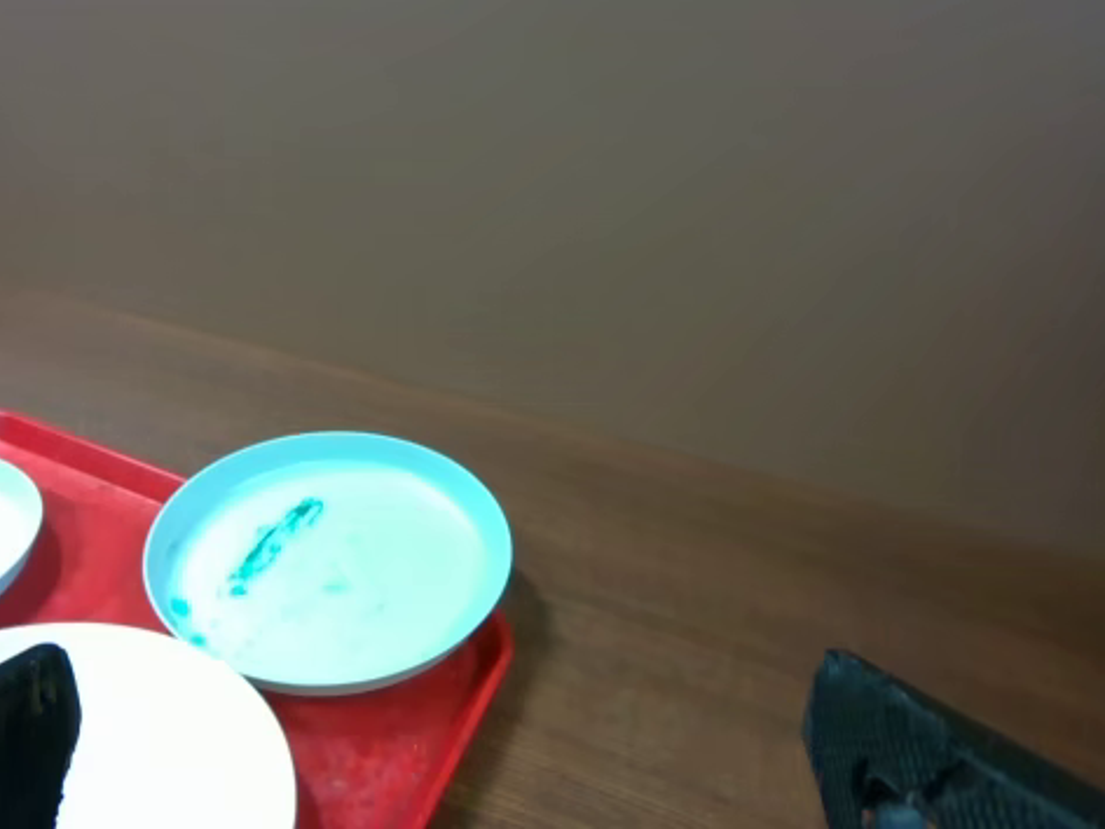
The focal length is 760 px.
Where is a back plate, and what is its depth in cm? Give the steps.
Pixel: (335, 556)
Endpoints: (143, 563), (511, 563)
Apparent span = 511 - 143 = 368 px
Real span ~ 18.4 cm
Distance from the camera = focal length * real span / apparent span = 760 * 18.4 / 368 = 38.0 cm
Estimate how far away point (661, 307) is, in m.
0.586
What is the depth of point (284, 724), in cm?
32.0
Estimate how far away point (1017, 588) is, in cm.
49.7
